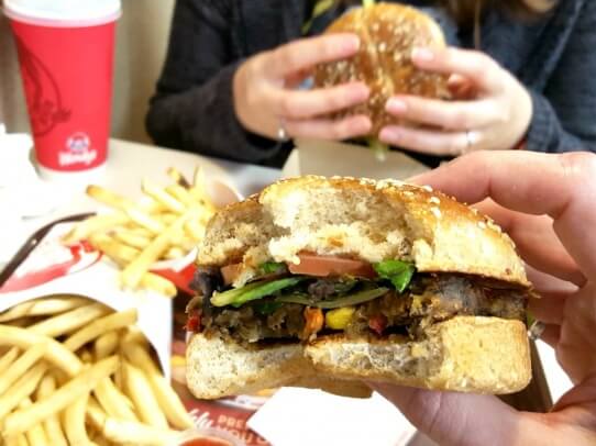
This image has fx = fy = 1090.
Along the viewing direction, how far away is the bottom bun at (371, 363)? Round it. 0.32m
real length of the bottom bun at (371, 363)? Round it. 0.10m
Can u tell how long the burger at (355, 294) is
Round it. 0.10m
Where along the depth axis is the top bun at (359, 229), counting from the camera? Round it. 0.33m
